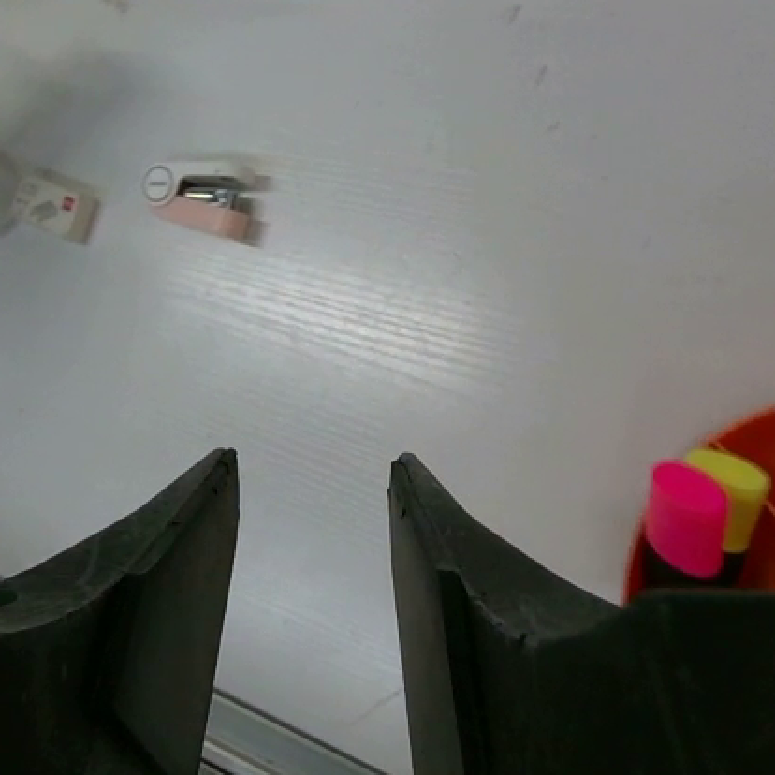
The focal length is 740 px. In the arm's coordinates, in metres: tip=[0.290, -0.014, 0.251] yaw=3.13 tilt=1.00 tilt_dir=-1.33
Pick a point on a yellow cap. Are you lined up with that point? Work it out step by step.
Yellow cap: pixel (736, 480)
Where the gripper would land if lowered vertically: (501, 446)
Offset right in the image ≈ 0.092 m
Offset up in the image ≈ -0.008 m
Image right, in the arm's axes = (cos(yaw), sin(yaw)) = (cos(3.13), sin(3.13)) = (-1.000, 0.012)
Image up, in the arm's axes = (-sin(yaw), cos(yaw)) = (-0.012, -1.000)
Move = offset right * image right + offset up * image up = 0.092 * (-1.000, 0.012) + (-0.008) * (-0.012, -1.000) = (-0.092, 0.009) m
Target = tip + move = (0.290, -0.014) + (-0.092, 0.009) = (0.198, -0.005) m
Distance to move = sqrt((-0.092)^2 + 0.009^2) = 0.092 m
Lined up (within 0.02 m)? 0.092 >= 0.02, so no
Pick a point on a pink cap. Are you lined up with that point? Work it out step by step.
Pink cap: pixel (684, 515)
Where the gripper would land if lowered vertically: (501, 446)
Offset right in the image ≈ 0.076 m
Offset up in the image ≈ -0.019 m
Image right, in the arm's axes = (cos(yaw), sin(yaw)) = (cos(3.13), sin(3.13)) = (-1.000, 0.012)
Image up, in the arm's axes = (-sin(yaw), cos(yaw)) = (-0.012, -1.000)
Move = offset right * image right + offset up * image up = 0.076 * (-1.000, 0.012) + (-0.019) * (-0.012, -1.000) = (-0.076, 0.020) m
Target = tip + move = (0.290, -0.014) + (-0.076, 0.020) = (0.214, 0.006) m
Distance to move = sqrt((-0.076)^2 + 0.020^2) = 0.079 m
Lined up (within 0.02 m)? 0.079 >= 0.02, so no
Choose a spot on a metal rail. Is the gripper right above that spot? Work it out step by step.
Metal rail: pixel (289, 760)
Where the gripper would land if lowered vertically: (501, 446)
Offset right in the image ≈ -0.120 m
Offset up in the image ≈ -0.175 m
Image right, in the arm's axes = (cos(yaw), sin(yaw)) = (cos(3.13), sin(3.13)) = (-1.000, 0.012)
Image up, in the arm's axes = (-sin(yaw), cos(yaw)) = (-0.012, -1.000)
Move = offset right * image right + offset up * image up = -0.120 * (-1.000, 0.012) + (-0.175) * (-0.012, -1.000) = (0.122, 0.174) m
Target = tip + move = (0.290, -0.014) + (0.122, 0.174) = (0.412, 0.160) m
Distance to move = sqrt(0.122^2 + 0.174^2) = 0.213 m
Lined up (within 0.02 m)? 0.213 >= 0.02, so no
